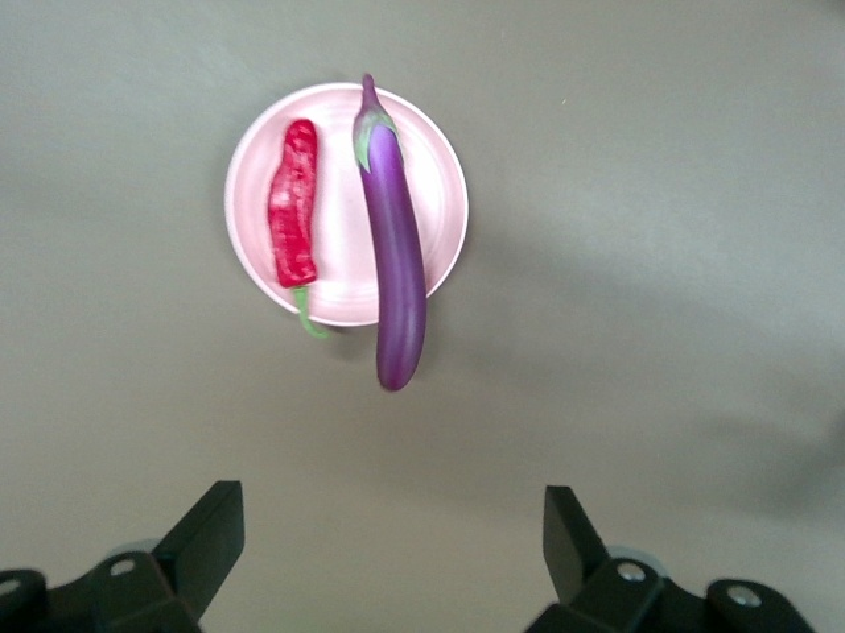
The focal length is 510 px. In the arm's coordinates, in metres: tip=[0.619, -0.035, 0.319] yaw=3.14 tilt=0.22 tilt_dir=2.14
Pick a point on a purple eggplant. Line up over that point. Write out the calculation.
Purple eggplant: pixel (400, 271)
Spot straight below the gripper: (371, 298)
Offset right in the picture ≈ 0.023 m
Offset up in the picture ≈ 0.035 m
Picture right, in the arm's axes = (cos(yaw), sin(yaw)) = (cos(3.14), sin(3.14)) = (-1.000, 0.002)
Picture up, in the arm's axes = (-sin(yaw), cos(yaw)) = (-0.002, -1.000)
Move = offset right × picture right + offset up × picture up = 0.023 × (-1.000, 0.002) + 0.035 × (-0.002, -1.000) = (-0.023, -0.035) m
Goal = tip + move = (0.619, -0.035) + (-0.023, -0.035) = (0.596, -0.070) m
Length of the move = √((-0.023)² + (-0.035)²) = 0.042 m
Lined up before moving (within 0.02 m)? 0.042 ≥ 0.02, so no
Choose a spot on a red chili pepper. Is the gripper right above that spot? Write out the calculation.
Red chili pepper: pixel (295, 181)
Spot straight below the gripper: (371, 298)
Offset right in the picture ≈ -0.055 m
Offset up in the picture ≈ 0.105 m
Picture right, in the arm's axes = (cos(yaw), sin(yaw)) = (cos(3.14), sin(3.14)) = (-1.000, 0.002)
Picture up, in the arm's axes = (-sin(yaw), cos(yaw)) = (-0.002, -1.000)
Move = offset right × picture right + offset up × picture up = -0.055 × (-1.000, 0.002) + 0.105 × (-0.002, -1.000) = (0.055, -0.105) m
Goal = tip + move = (0.619, -0.035) + (0.055, -0.105) = (0.674, -0.140) m
Length of the move = √(0.055² + (-0.105)²) = 0.119 m
Lined up (within 0.02 m)? 0.119 ≥ 0.02, so no
